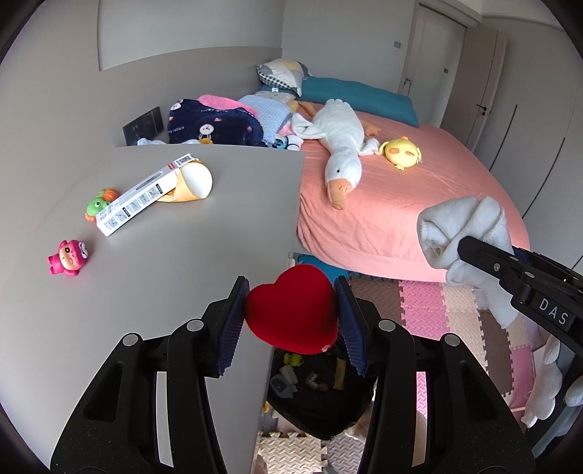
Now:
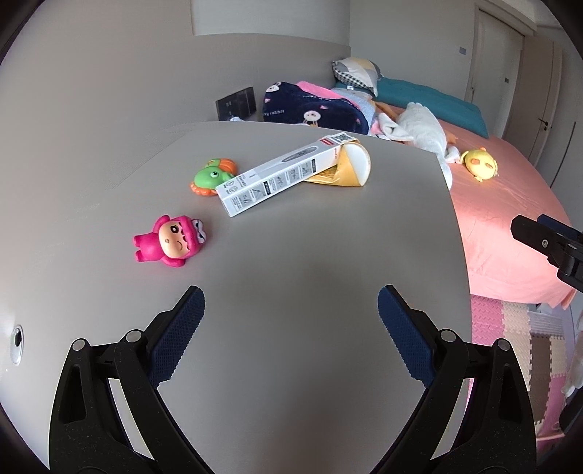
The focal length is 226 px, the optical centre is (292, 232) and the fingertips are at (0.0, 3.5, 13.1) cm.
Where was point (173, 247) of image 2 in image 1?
[67, 262]
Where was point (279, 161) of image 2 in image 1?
[134, 189]
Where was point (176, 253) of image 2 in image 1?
[70, 266]
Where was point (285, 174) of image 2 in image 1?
[137, 199]
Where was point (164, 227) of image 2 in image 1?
[61, 249]
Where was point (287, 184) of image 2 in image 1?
[141, 206]
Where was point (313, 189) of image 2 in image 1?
[164, 206]
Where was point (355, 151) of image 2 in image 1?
[193, 170]
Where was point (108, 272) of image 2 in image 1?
[38, 284]
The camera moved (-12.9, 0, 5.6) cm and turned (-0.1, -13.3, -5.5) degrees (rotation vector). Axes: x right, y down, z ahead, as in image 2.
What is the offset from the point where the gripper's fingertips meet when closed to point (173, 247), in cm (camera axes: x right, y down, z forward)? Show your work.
Same point in image 1: (67, 262)
Lens distortion: too large to triangulate
Estimated depth ≈ 16.3 cm
Right of the camera ≈ -9.6 cm
Down from the camera ≈ 1.2 cm
Offset = (right, down, depth) - fingertips = (-9.6, 1.2, 16.3) - (0.0, 3.5, 13.1) = (-9.6, -2.3, 3.2) cm
Would closing now pinch that exact spot? no
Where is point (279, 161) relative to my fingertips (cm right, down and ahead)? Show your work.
Same point in image 1: (134, 189)
Lens distortion: too large to triangulate
Estimated depth ≈ 22.7 cm
Right of the camera ≈ -1.4 cm
Down from the camera ≈ -7.3 cm
Offset = (right, down, depth) - fingertips = (-1.4, -7.3, 22.7) - (0.0, 3.5, 13.1) = (-1.4, -10.8, 9.6) cm
Would closing now pinch that exact spot? no
